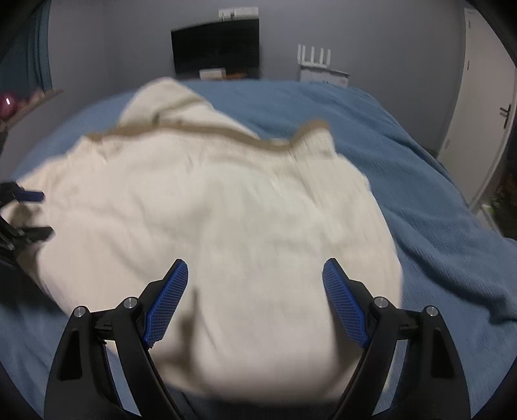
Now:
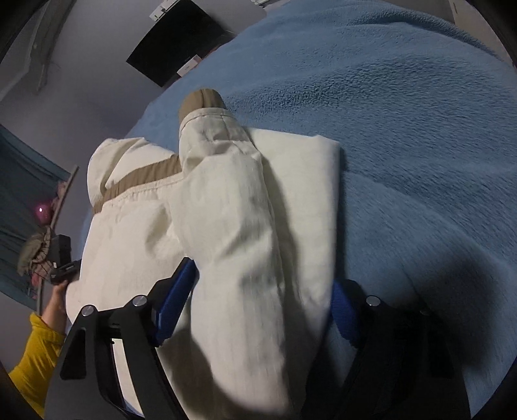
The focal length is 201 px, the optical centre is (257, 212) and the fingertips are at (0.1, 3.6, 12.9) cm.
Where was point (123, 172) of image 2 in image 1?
[206, 121]
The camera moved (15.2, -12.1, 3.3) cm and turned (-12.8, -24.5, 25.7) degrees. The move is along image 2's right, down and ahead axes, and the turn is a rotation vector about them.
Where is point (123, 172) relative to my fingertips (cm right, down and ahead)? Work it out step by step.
Same point in image 1: (206, 121)
Lens distortion: too large to triangulate
Estimated depth ≈ 23.3 cm
Right of the camera ≈ -19.0 cm
Down from the camera ≈ -5.6 cm
Offset = (right, down, depth) - fingertips = (-19.0, -5.6, 23.3) - (0.1, 3.6, 12.9) = (-19.1, -9.2, 10.4) cm
Between the fingers? no
